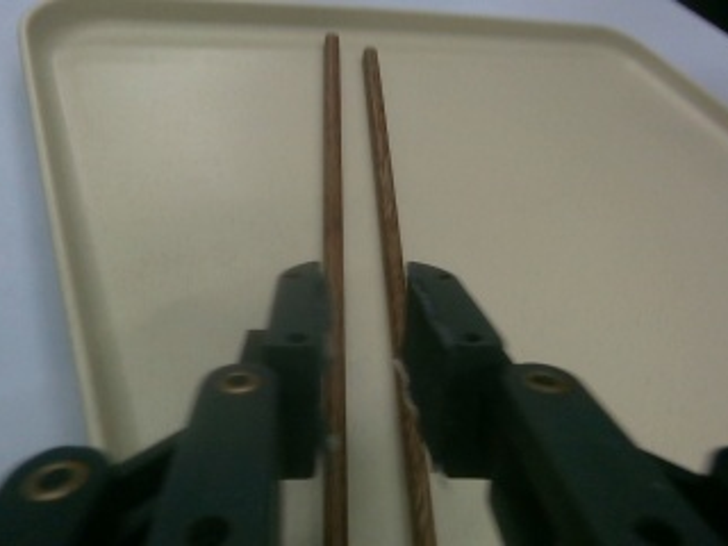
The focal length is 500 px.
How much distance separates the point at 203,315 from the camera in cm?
13.3

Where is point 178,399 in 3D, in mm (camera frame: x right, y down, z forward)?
(-46, 31, 118)

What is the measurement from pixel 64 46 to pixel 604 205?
9.37 inches

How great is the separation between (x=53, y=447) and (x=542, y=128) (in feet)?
0.830

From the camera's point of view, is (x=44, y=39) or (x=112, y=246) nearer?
(x=112, y=246)

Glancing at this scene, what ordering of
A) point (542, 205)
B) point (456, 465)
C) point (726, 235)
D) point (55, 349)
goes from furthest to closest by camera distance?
point (726, 235) → point (542, 205) → point (55, 349) → point (456, 465)

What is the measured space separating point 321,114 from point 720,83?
35.5 centimetres

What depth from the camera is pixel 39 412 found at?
0.106m

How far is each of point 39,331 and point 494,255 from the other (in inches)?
5.90

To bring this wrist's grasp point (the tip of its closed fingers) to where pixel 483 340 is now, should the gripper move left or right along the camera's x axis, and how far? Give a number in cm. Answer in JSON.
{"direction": "right", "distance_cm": 2.0}

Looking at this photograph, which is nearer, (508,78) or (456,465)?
(456,465)

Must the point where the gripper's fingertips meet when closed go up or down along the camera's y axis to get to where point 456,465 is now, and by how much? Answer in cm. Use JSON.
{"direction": "down", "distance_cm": 2.3}

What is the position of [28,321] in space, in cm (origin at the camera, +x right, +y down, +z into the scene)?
(-8.5, 1.2, 11.7)

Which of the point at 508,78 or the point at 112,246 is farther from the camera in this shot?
the point at 508,78

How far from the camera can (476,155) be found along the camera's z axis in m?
0.227

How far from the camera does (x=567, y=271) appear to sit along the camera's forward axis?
197 millimetres

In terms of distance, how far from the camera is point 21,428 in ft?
0.336

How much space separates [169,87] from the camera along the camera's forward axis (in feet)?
0.608

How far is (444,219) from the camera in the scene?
7.56 inches

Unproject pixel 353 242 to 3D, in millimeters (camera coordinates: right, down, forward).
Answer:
(-4, -10, 169)

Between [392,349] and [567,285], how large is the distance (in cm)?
8.3

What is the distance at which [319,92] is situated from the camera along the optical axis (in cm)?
21.6

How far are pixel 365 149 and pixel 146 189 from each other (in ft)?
0.292

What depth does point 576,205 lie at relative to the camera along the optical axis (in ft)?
0.747

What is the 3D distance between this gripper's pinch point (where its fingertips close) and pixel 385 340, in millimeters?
37

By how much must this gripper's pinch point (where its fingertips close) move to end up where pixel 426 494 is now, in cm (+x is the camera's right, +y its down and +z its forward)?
(1.6, 4.6, 0.7)

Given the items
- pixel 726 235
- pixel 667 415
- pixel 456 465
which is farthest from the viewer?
pixel 726 235
